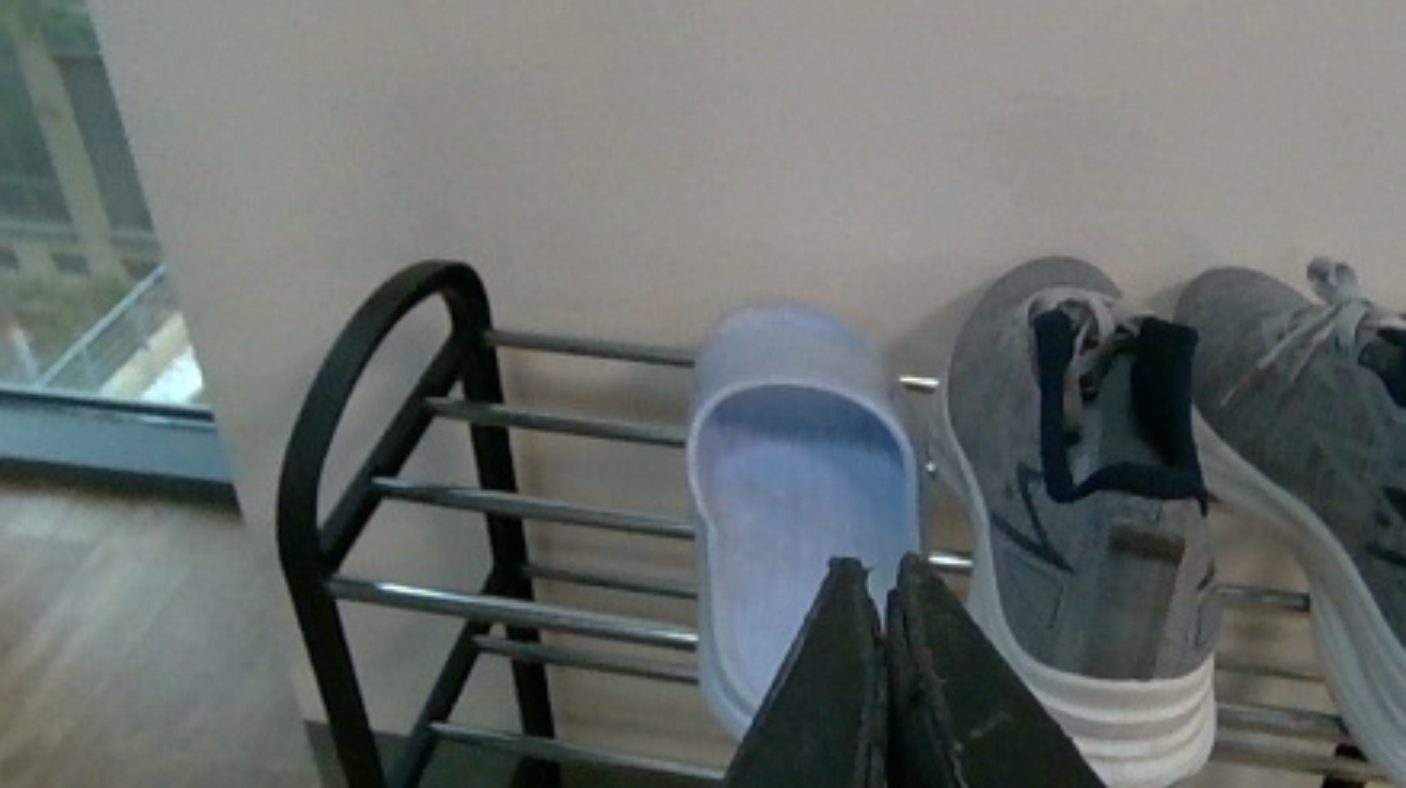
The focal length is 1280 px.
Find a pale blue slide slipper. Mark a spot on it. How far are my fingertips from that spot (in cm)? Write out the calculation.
Where the fingertips would meet: pixel (879, 595), depth ≈ 10.0 cm
Pale blue slide slipper: pixel (799, 517), depth ≈ 48.9 cm
Forward = object depth - fingertip depth = 48.9 - 10.0 = 38.9 cm
Right of the fingertips ≈ 0.0 cm
Down from the fingertips ≈ 5.7 cm
Distance = √(forward² + right² + down²) = √(38.9² + 0.0² + 5.7²) = 39.3 cm
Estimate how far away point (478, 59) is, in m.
0.588
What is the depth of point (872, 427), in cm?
51.6
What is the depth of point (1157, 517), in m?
0.344
